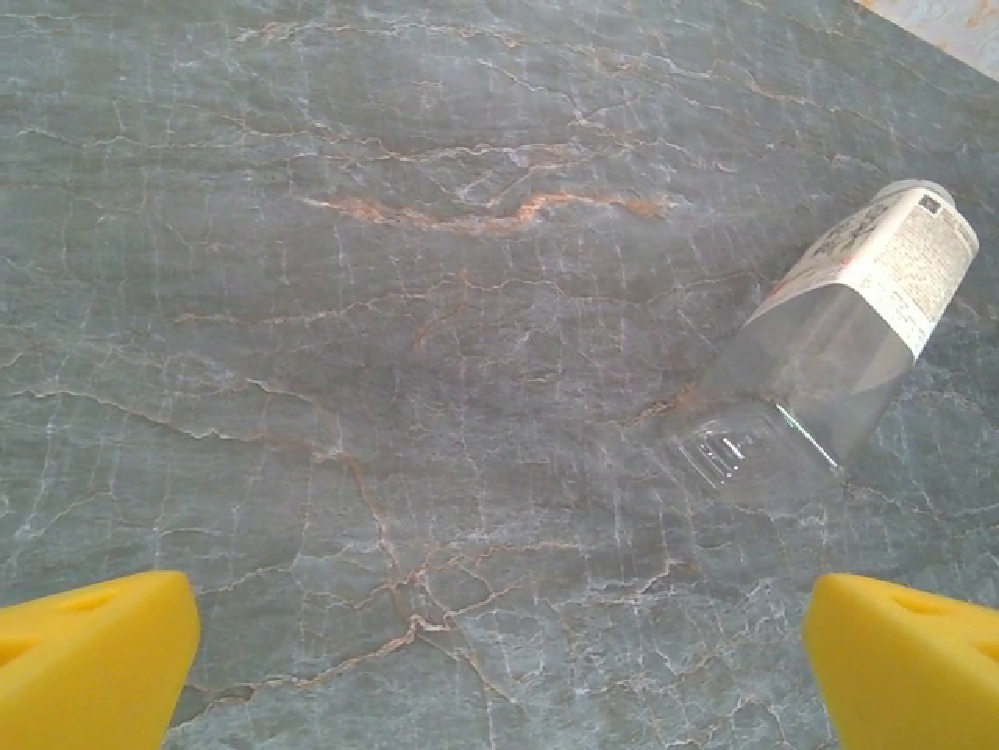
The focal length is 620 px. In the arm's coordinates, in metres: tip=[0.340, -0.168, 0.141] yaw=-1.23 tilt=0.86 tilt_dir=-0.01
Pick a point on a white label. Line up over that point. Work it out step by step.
White label: at (903, 250)
Where the gripper would land: (363, 599)
Offset right in the picture ≈ 0.200 m
Offset up in the picture ≈ 0.132 m
Picture right, in the arm's axes = (cos(yaw), sin(yaw)) = (cos(-1.23), sin(-1.23)) = (0.334, -0.942)
Picture up, in the arm's axes = (-sin(yaw), cos(yaw)) = (0.942, 0.334)
Move = offset right × picture right + offset up × picture up = 0.200 × (0.334, -0.942) + 0.132 × (0.942, 0.334) = (0.191, -0.144) m
Goal = tip + move = (0.340, -0.168) + (0.191, -0.144) = (0.531, -0.312) m
Length of the move = √(0.191² + (-0.144)²) = 0.239 m
Lined up before the move (within 0.02 m)? 0.239 ≥ 0.02, so no
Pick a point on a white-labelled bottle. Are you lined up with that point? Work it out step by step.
White-labelled bottle: at (796, 391)
Where the gripper would land: (363, 599)
Offset right in the picture ≈ 0.135 m
Offset up in the picture ≈ 0.067 m
Picture right, in the arm's axes = (cos(yaw), sin(yaw)) = (cos(-1.23), sin(-1.23)) = (0.334, -0.942)
Picture up, in the arm's axes = (-sin(yaw), cos(yaw)) = (0.942, 0.334)
Move = offset right × picture right + offset up × picture up = 0.135 × (0.334, -0.942) + 0.067 × (0.942, 0.334) = (0.108, -0.105) m
Goal = tip + move = (0.340, -0.168) + (0.108, -0.105) = (0.448, -0.273) m
Length of the move = √(0.108² + (-0.105)²) = 0.151 m
Lined up (within 0.02 m)? 0.151 ≥ 0.02, so no
